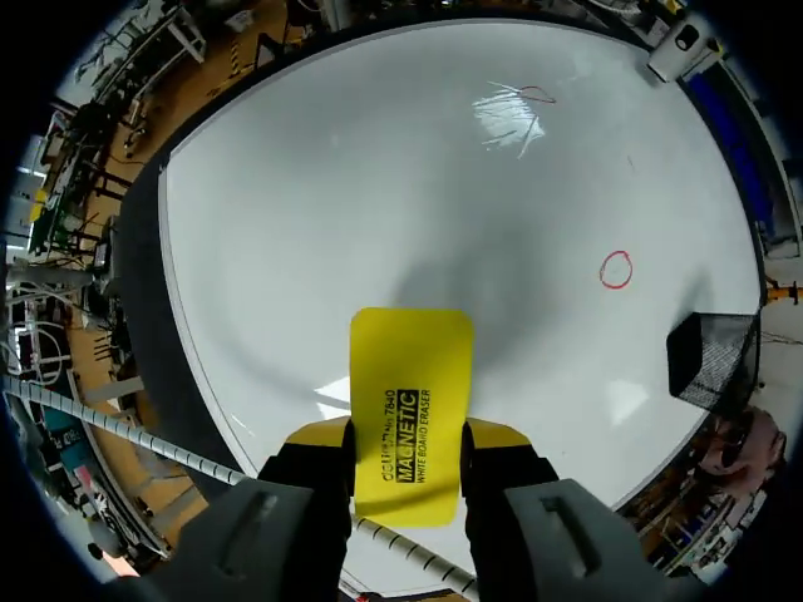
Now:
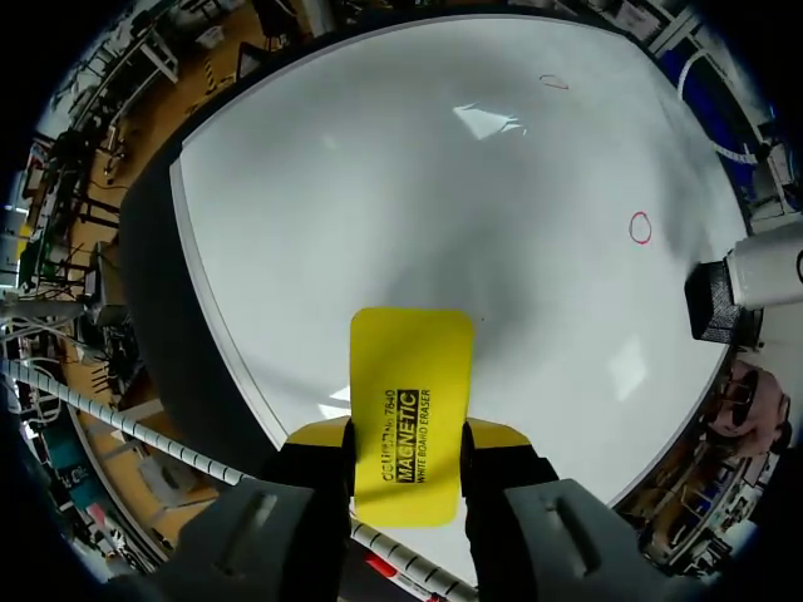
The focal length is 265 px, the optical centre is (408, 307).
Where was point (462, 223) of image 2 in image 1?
[385, 260]
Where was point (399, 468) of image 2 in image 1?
moved
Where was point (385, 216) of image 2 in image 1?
[313, 248]
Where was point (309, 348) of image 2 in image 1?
[246, 361]
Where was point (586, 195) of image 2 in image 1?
[547, 229]
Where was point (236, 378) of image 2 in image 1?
[195, 375]
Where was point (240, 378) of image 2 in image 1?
[197, 375]
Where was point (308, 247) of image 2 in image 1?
[249, 272]
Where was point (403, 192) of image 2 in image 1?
[332, 225]
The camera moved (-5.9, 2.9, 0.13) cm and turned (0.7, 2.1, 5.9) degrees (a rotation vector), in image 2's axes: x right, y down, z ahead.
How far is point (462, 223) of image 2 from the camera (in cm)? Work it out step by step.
Match in image 1: (385, 260)
Lens distortion: small
Without the rotation = (385, 260) rotated by (-0.7, -2.1, -5.9) degrees = (371, 266)
Shift in x = 371 - 462 = -91 px
Pixels from centre = 371 - 408 = -37 px
Depth = (focal length · move right - pixels from centre · move ahead) / shift = (265 · (-5.9) - (-37) · 0.13) / (-91) = (-1563.5 - (-4.81)) / (-91) = -1558.69 / (-91) = 17.1 cm
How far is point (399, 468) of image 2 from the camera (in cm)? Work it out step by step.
Match in image 1: it moved, so can't triangulate
Estimated depth ≈ 8.8 cm
